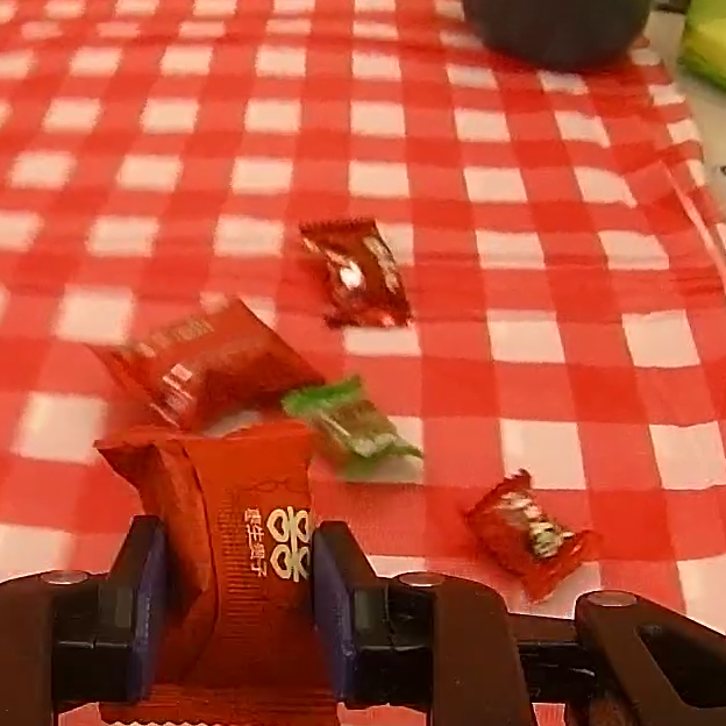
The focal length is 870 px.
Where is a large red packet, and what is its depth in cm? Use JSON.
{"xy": [207, 361], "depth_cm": 28.2}
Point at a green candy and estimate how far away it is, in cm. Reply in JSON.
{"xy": [353, 431], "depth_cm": 27.7}
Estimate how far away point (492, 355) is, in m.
0.314
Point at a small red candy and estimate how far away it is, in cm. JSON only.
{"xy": [527, 532], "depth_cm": 23.9}
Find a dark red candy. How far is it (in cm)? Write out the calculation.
Pixel: (355, 273)
Opposite edges: (321, 286), (396, 260)
Span in the image = √((396 - 321)² + (286 - 260)²) = 79 px
Real span ≈ 3.1 cm
Distance from the camera = focal length × real span / span in the image = 870 × 3.1 / 79 = 34.1 cm
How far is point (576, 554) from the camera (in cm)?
24.0
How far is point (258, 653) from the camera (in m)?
0.124
